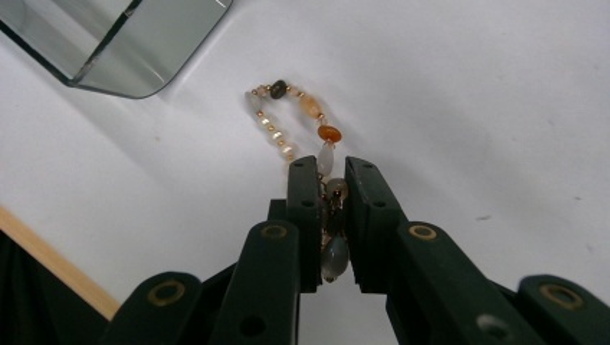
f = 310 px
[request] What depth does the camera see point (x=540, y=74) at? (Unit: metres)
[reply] 0.121 m
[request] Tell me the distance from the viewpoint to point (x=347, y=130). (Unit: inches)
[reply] 5.0 in
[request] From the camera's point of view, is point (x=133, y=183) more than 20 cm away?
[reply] no
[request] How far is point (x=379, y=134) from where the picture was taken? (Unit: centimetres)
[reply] 12.6 cm
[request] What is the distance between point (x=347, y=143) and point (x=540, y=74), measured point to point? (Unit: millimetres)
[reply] 80 mm
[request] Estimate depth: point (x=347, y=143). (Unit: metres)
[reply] 0.126 m
